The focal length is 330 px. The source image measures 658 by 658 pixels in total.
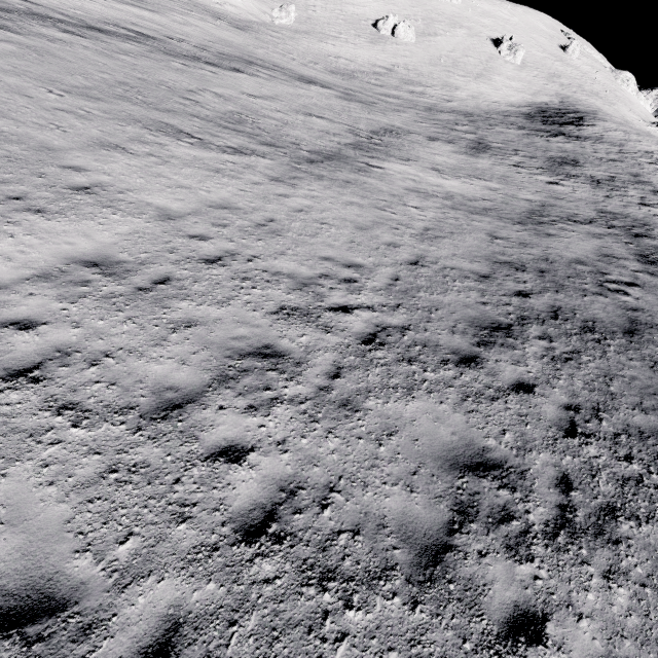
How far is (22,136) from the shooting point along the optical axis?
923 cm

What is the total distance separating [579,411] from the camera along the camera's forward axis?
21.5ft

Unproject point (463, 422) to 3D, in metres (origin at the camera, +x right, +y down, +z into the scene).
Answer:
(2.39, 1.65, 5.85)

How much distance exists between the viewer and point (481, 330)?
804 centimetres

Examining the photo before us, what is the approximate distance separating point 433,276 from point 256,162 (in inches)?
324

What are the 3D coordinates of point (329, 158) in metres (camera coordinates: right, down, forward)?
(0.02, -7.98, 15.44)

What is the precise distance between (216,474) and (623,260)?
16.7 m

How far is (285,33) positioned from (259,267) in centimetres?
5794

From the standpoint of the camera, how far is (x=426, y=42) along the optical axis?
60656 mm

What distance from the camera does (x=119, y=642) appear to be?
10.3 feet

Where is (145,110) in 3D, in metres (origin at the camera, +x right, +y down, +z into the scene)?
(-7.30, -8.68, 13.08)

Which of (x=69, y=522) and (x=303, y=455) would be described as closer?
(x=69, y=522)

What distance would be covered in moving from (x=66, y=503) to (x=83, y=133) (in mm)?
11510

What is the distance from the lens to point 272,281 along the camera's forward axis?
25.5 ft

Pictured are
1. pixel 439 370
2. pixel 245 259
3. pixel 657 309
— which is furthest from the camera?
pixel 657 309

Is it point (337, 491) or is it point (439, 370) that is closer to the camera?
point (337, 491)

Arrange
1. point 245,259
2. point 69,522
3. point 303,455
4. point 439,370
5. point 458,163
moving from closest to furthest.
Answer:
1. point 69,522
2. point 303,455
3. point 439,370
4. point 245,259
5. point 458,163

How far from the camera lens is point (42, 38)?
15.4 m

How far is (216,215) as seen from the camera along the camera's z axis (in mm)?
9352

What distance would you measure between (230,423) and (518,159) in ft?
94.9

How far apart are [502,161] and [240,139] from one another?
1878 cm

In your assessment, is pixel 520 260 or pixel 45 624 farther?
pixel 520 260

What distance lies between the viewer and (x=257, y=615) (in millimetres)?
3457
